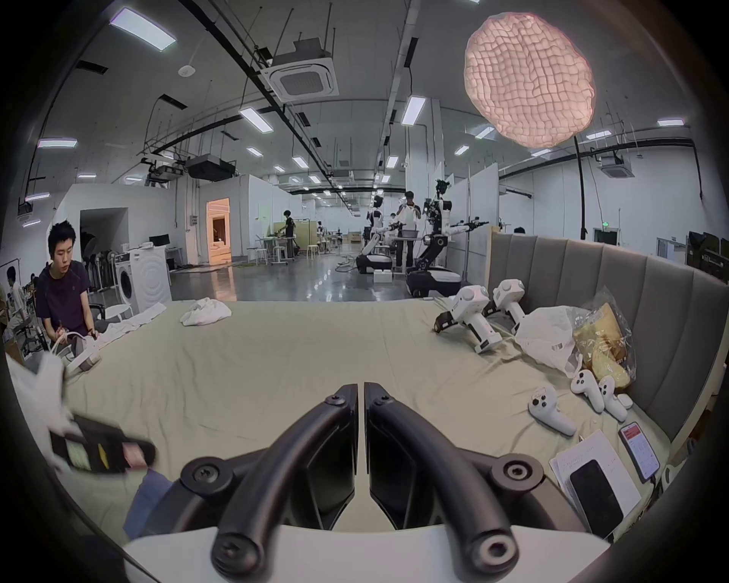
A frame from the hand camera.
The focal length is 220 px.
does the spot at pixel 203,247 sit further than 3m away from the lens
Yes
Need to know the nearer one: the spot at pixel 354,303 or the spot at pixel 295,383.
The spot at pixel 295,383, it seems.
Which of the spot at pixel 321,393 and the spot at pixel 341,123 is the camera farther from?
It's the spot at pixel 341,123.
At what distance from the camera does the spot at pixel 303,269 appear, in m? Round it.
That's 4.9m.
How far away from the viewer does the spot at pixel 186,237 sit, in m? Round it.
The camera is 5.4m from the spot at pixel 186,237.
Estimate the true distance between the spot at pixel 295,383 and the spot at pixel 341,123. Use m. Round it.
I'd say 7.6m.
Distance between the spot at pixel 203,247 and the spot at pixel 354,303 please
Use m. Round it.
I'd say 7.6m.
